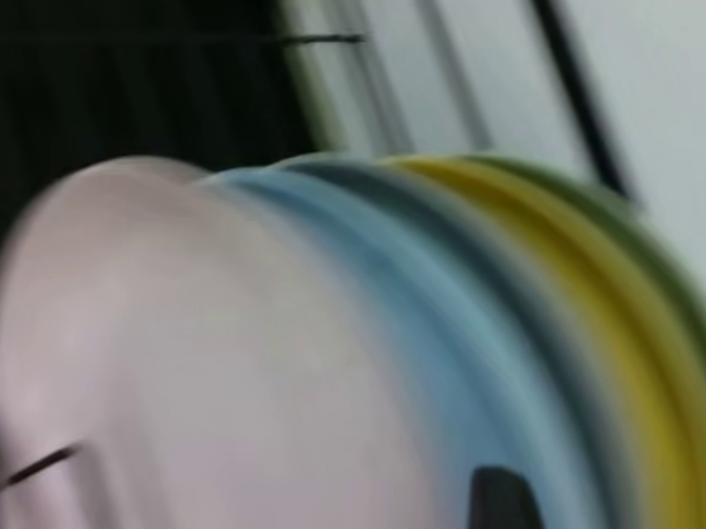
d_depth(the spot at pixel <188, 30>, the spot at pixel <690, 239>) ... 4.2 in
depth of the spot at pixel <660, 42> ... 10.7 in
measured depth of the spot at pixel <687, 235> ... 10.9 in
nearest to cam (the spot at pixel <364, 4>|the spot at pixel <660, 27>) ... the spot at pixel <660, 27>
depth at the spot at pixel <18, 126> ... 12.3 in
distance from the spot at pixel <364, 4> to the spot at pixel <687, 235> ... 7.9 in
